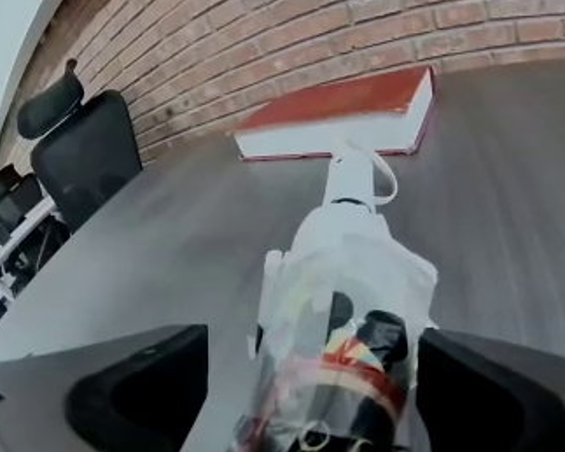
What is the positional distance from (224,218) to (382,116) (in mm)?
212

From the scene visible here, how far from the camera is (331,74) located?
1.972 feet

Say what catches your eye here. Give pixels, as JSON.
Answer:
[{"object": "folded umbrella", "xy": [336, 323]}]

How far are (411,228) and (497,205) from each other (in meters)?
0.068

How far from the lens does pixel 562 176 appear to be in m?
0.139

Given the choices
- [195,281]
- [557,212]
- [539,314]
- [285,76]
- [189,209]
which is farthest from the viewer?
[285,76]

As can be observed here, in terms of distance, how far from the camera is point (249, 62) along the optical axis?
0.655 metres

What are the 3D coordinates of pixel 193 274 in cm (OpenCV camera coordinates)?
(-8.8, 4.8, 25.7)

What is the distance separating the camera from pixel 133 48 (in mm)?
740

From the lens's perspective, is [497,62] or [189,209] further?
[497,62]

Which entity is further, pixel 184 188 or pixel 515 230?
pixel 184 188

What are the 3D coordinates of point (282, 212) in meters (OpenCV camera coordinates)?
(0.000, -0.013, 0.270)

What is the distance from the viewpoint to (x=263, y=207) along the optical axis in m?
0.294

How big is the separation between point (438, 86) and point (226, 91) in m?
0.611

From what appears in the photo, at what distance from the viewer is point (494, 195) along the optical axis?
16.4 cm

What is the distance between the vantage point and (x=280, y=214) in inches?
10.61

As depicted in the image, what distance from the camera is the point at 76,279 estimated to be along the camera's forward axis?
37.4cm

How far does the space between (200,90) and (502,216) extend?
86.8 centimetres
